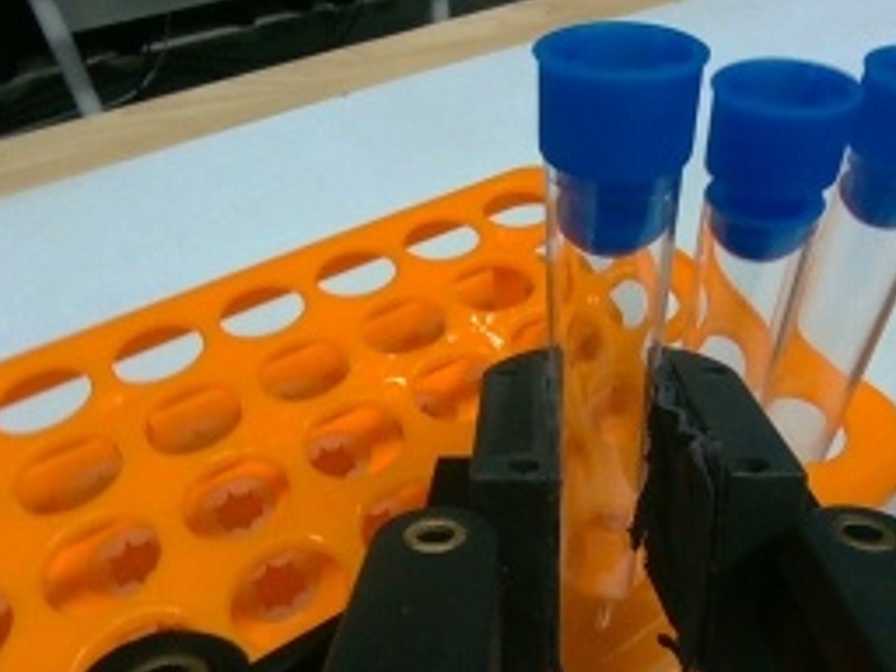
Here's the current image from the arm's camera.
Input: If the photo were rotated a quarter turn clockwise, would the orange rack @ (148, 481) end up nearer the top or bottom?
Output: top
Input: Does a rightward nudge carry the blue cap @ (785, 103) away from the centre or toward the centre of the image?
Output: away from the centre
